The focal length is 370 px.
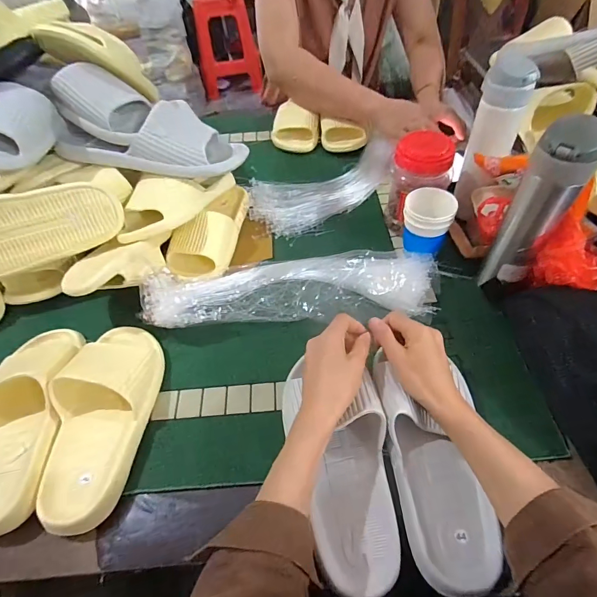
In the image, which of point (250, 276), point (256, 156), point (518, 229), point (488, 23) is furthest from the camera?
point (488, 23)

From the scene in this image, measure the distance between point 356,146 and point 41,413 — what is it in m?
0.727

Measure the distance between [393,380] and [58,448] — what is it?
0.384 metres

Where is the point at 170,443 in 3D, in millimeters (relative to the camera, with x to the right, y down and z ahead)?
(-151, 174, 432)

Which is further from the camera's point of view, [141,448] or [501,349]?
[501,349]

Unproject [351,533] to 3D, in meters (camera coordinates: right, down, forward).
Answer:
(0.052, 0.231, 0.341)

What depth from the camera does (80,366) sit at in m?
0.437

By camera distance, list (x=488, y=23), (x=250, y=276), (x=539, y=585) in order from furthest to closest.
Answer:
(x=488, y=23)
(x=250, y=276)
(x=539, y=585)

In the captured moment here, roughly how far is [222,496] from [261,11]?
931 mm

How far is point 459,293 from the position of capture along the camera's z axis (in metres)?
0.552

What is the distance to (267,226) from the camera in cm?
67.4

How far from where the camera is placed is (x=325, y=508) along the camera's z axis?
0.353m

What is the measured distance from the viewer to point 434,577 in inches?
11.88

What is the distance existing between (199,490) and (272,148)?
27.11 inches

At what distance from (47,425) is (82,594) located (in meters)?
0.199

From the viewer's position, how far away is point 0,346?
1.888 ft

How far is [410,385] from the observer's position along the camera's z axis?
384 millimetres

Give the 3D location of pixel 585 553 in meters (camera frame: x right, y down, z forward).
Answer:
(0.210, 0.187, 0.245)

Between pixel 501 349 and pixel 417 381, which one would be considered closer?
pixel 417 381

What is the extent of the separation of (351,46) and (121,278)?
32.99 inches

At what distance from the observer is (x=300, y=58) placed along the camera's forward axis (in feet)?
2.786

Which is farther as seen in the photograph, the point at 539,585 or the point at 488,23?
the point at 488,23

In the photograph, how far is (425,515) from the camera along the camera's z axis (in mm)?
337
